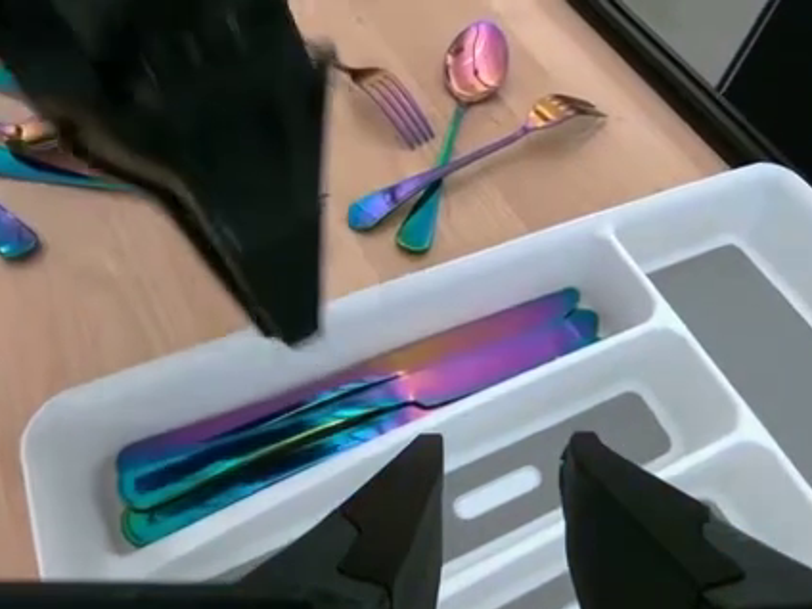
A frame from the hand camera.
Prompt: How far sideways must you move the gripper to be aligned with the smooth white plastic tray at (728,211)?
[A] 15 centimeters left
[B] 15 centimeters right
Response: [B] 15 centimeters right

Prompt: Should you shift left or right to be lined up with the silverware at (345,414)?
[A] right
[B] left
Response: [B] left

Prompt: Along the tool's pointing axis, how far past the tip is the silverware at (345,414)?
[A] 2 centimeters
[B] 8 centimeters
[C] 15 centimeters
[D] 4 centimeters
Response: [C] 15 centimeters

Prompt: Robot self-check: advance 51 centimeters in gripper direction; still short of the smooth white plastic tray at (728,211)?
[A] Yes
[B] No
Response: [B] No

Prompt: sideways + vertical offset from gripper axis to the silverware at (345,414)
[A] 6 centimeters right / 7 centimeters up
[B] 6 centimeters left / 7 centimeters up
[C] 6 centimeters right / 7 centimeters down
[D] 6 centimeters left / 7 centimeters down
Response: [D] 6 centimeters left / 7 centimeters down

